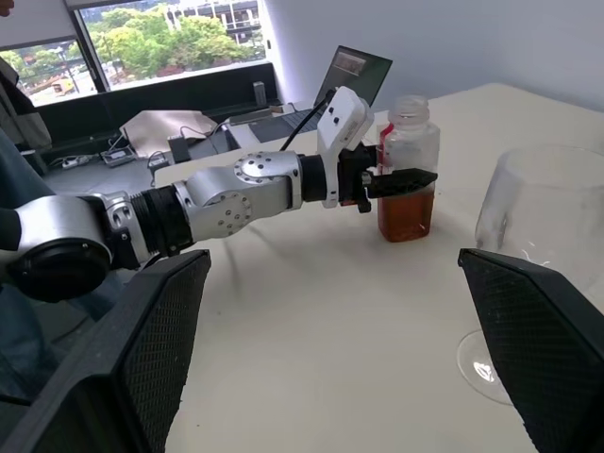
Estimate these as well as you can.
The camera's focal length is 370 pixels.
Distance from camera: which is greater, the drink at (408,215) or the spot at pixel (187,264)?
The drink at (408,215)
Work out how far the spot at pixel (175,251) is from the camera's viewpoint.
13.9 in
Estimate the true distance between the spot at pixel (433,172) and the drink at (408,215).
2.0 in
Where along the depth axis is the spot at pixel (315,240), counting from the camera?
17.5 in
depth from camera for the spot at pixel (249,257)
17.2 in
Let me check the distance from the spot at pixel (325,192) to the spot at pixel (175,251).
6.2 in
